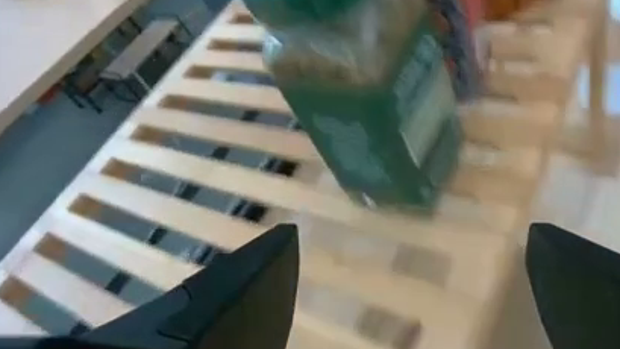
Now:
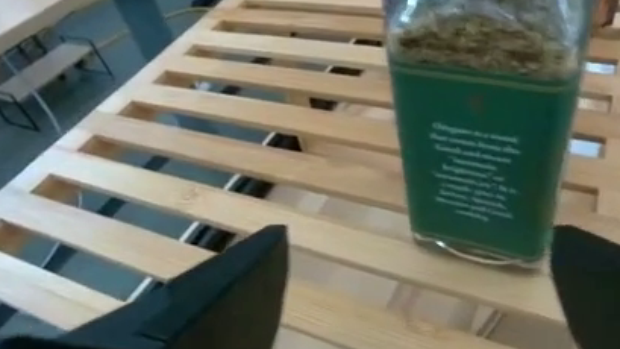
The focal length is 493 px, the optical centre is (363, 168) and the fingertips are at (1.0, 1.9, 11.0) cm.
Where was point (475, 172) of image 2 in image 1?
[351, 148]
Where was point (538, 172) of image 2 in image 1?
[386, 146]
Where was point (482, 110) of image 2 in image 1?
[335, 108]
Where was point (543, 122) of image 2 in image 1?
[371, 114]
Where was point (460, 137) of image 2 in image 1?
[332, 126]
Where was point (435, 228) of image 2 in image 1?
[354, 187]
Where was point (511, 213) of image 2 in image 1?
[390, 175]
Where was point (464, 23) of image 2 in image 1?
[300, 57]
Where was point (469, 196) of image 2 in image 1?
[357, 164]
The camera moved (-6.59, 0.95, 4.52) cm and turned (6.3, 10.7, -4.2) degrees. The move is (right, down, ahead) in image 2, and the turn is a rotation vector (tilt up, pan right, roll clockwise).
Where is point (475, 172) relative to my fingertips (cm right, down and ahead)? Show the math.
Same point in image 1: (351, 148)
Lens distortion: small
Without the rotation = (351, 148) rotated by (-6.3, -10.7, 4.2) degrees = (257, 198)
Shift in x = 257 - 475 = -218 px
Pixels from centre = 257 - 363 = -106 px
Depth = (focal length * move right - pixels from centre * move ahead) / shift = (493 * (-6.59) - (-106) * 4.52) / (-218) = (-3248.87 - (-479.12)) / (-218) = -2769.75 / (-218) = 12.7 cm
Right of the camera = (x - centre x) * depth / focal length = (475 - 363) * 12.7 / 493 = 2.9 cm
Down from the camera = (y - centre y) * depth / focal length = (172 - 168) * 12.7 / 493 = 0.1 cm
Offset = (right, down, depth) - fingertips = (2.9, 0.1, 12.7) - (1.0, 1.9, 11.0) = (1.9, -1.8, 1.7) cm
Between the fingers? no
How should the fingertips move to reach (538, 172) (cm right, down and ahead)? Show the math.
Same point in image 1: (386, 146)
Lens distortion: small
Without the rotation = (386, 146) rotated by (-6.3, -10.7, 4.2) degrees = (293, 199)
Shift in x = 293 - 538 = -245 px
Pixels from centre = 293 - 363 = -70 px
Depth = (focal length * move right - pixels from centre * move ahead) / shift = (493 * (-6.59) - (-70) * 4.52) / (-245) = (-3248.87 - (-316.4)) / (-245) = -2932.47 / (-245) = 12.0 cm
Right of the camera = (x - centre x) * depth / focal length = (538 - 363) * 12.0 / 493 = 4.3 cm
Down from the camera = (y - centre y) * depth / focal length = (172 - 168) * 12.0 / 493 = 0.1 cm
Offset = (right, down, depth) - fingertips = (4.3, 0.1, 12.0) - (1.0, 1.9, 11.0) = (3.3, -1.8, 1.0) cm
Between the fingers? no
